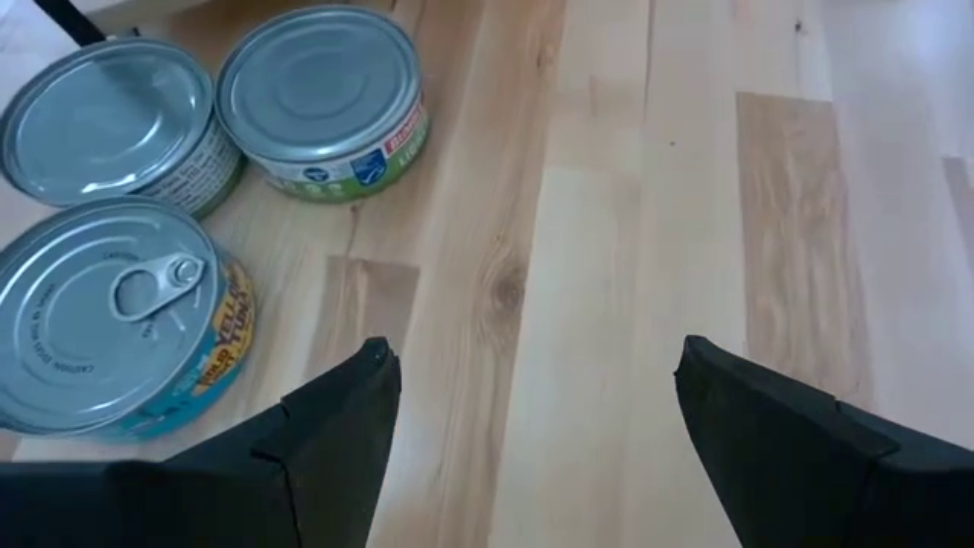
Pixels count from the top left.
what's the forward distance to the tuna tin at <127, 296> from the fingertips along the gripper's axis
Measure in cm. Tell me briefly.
Still 6 centimeters.
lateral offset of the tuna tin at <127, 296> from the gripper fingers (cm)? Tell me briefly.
About 13 centimeters to the left, I think.
